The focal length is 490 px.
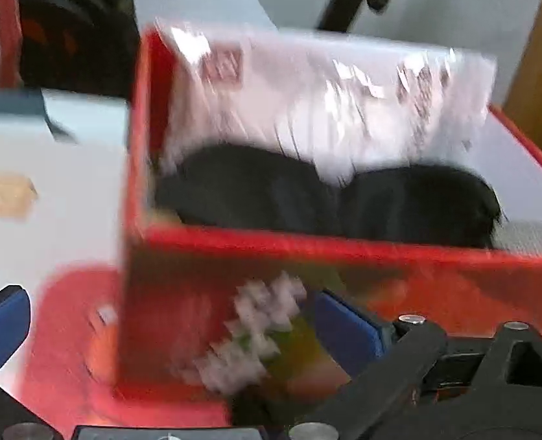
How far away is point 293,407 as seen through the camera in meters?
0.252

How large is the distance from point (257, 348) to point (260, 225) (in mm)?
79

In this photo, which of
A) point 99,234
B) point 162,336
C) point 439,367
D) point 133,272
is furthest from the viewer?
point 99,234

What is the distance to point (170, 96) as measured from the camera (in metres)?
0.322

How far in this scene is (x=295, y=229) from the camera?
0.955 ft

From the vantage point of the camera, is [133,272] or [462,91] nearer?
[133,272]

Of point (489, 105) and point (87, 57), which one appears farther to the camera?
point (87, 57)

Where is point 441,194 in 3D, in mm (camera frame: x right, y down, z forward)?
(115, -15, 312)

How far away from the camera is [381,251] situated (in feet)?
0.630

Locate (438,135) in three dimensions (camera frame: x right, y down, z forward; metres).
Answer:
(0.145, -0.068, 0.393)

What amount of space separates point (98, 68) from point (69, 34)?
0.293ft

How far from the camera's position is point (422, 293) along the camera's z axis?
0.211m

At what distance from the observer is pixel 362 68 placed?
35.2cm

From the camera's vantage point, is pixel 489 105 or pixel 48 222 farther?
pixel 489 105

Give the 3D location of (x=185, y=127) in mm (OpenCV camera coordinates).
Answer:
(-57, -63, 321)

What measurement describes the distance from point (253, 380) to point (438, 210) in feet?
0.527

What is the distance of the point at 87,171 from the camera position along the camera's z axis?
37.7cm

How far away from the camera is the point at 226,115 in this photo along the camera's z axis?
321 mm

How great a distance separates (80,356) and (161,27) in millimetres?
218

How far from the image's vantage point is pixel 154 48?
0.305 m

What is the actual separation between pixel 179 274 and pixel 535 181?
28.8cm

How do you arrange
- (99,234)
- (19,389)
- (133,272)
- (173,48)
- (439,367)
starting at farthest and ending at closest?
(99,234)
(173,48)
(19,389)
(133,272)
(439,367)

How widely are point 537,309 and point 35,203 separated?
13.70 inches
